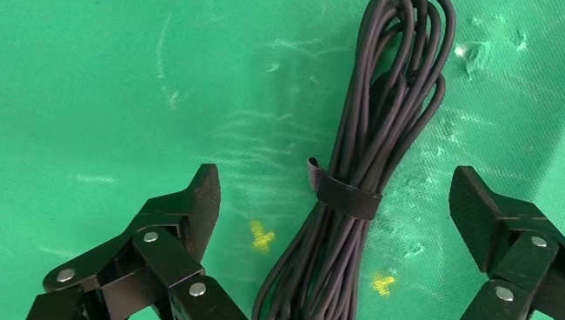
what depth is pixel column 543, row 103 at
It's about 0.157 meters away.
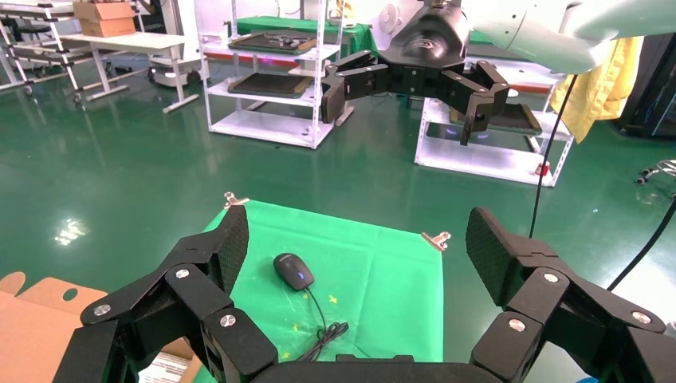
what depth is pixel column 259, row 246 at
It's about 0.850 meters away.
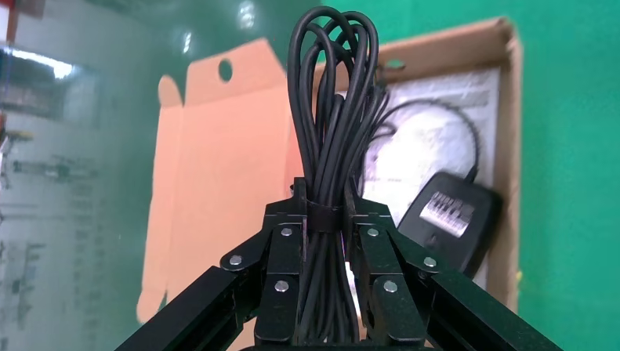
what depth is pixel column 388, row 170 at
It's about 0.279 meters away.
